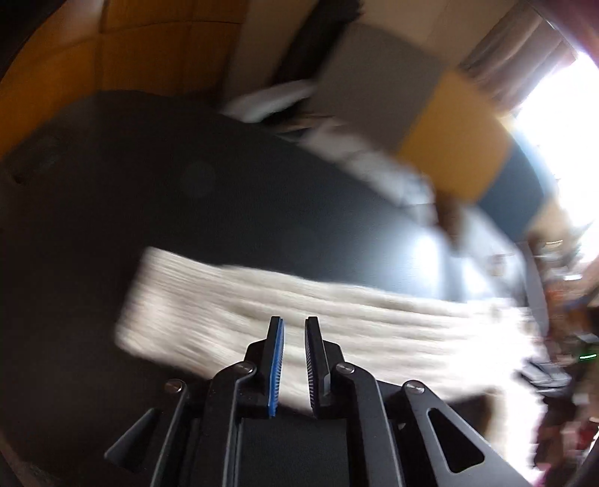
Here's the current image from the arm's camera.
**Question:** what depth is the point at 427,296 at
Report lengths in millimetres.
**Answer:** 260

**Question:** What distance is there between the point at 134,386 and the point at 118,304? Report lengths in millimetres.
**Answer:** 66

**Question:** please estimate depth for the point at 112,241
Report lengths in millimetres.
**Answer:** 162

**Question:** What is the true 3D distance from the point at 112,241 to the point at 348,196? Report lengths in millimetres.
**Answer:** 283

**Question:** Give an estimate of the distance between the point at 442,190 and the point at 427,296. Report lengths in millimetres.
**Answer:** 698

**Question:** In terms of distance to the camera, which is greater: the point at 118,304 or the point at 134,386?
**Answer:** point at 118,304

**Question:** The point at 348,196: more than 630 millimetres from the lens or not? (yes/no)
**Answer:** No

